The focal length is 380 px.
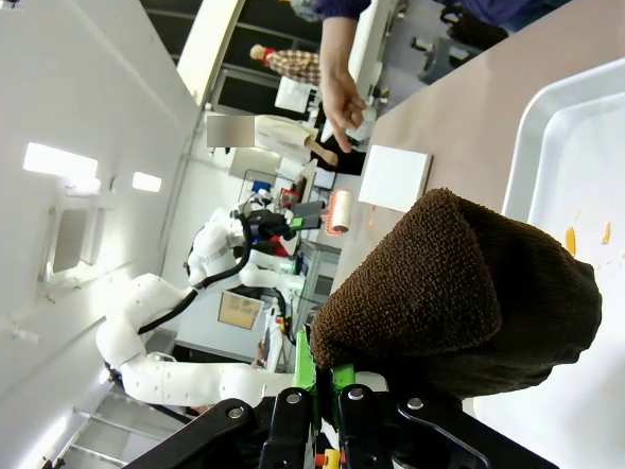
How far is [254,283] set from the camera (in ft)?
7.738

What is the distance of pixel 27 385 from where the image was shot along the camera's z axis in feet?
6.857

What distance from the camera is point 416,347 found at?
11.0 cm

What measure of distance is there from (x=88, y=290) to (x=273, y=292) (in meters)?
1.657

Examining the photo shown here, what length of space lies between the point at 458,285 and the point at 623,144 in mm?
267

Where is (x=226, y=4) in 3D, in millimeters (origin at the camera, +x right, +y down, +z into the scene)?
(-1206, -3242, 4730)

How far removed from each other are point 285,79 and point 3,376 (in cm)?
405.3

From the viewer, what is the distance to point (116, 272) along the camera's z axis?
11.639 feet

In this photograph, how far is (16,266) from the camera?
1885mm

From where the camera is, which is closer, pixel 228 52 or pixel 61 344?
pixel 61 344

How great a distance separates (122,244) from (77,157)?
1.410 m

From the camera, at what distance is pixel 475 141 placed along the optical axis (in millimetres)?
503

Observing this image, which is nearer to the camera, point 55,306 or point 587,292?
point 587,292

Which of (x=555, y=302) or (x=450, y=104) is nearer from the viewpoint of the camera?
(x=555, y=302)

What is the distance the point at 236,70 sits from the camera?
506.2 cm

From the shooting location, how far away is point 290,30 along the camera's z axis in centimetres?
501.5

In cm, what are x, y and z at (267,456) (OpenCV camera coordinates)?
(-1.0, 5.0, 7.7)
